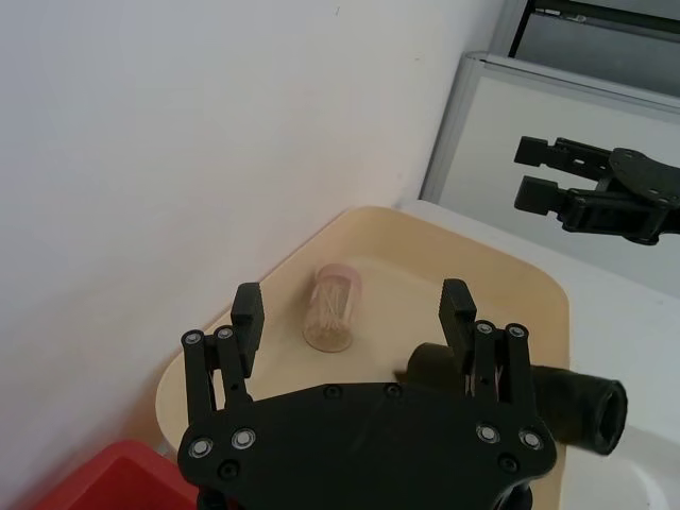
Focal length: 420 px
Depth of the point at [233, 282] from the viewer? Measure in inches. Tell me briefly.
From where the picture was taken, the point at [233, 282] is about 12.7 in away.
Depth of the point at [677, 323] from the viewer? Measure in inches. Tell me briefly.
From where the picture was taken, the point at [677, 323] is about 23.0 in away.
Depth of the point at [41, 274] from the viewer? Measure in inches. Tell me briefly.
From where the picture was taken, the point at [41, 274] is about 6.9 in away.
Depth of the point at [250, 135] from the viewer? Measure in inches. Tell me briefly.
From where the picture was taken, the point at [250, 135] is about 10.6 in away.
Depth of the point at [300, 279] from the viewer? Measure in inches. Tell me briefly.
From where the picture was taken, the point at [300, 279] is about 16.3 in away.
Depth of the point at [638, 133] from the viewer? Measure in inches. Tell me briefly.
From where the picture was taken, the point at [638, 133] is about 25.6 in away.
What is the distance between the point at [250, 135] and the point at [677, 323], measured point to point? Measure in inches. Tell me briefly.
Going straight from the point at [250, 135] to the point at [677, 323] covers 25.3 in.
